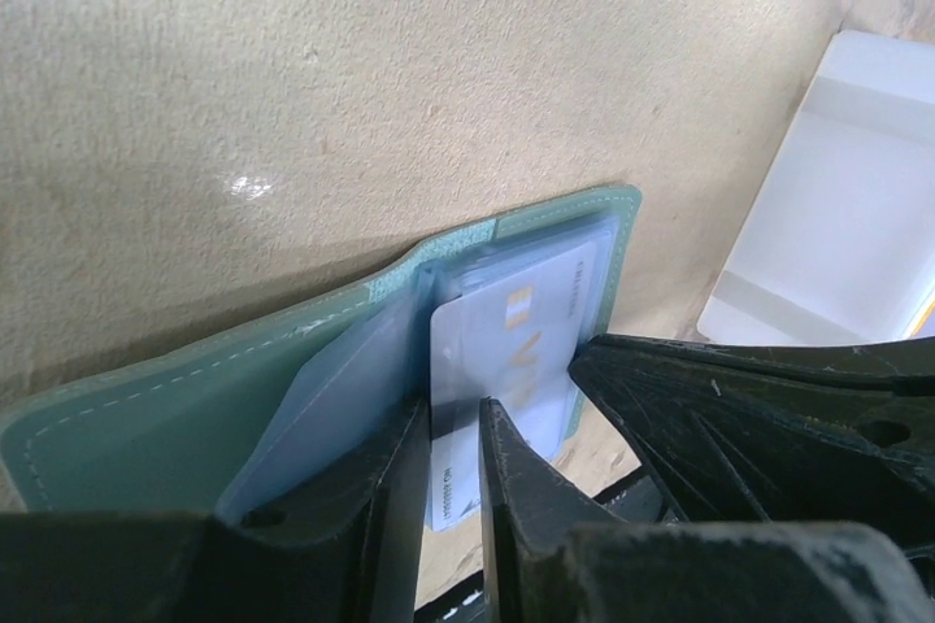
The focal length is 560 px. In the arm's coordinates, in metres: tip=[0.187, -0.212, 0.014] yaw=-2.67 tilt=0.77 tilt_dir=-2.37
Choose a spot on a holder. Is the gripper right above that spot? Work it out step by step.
Holder: pixel (183, 415)
Where the gripper would land: (452, 407)
Error right in the image ≈ -0.057 m
Error up in the image ≈ 0.035 m
Image right, in the arm's axes = (cos(yaw), sin(yaw)) = (cos(-2.67), sin(-2.67)) = (-0.891, -0.454)
Image up, in the arm's axes = (-sin(yaw), cos(yaw)) = (0.454, -0.891)
Move = error right · image right + error up · image up = -0.057 · (-0.891, -0.454) + 0.035 · (0.454, -0.891) = (0.067, -0.005) m
New position = tip + move = (0.187, -0.212) + (0.067, -0.005) = (0.254, -0.217) m
Length of the move = √(0.067² + (-0.005)²) = 0.067 m
Lined up (within 0.02 m)? 0.067 ≥ 0.02, so no
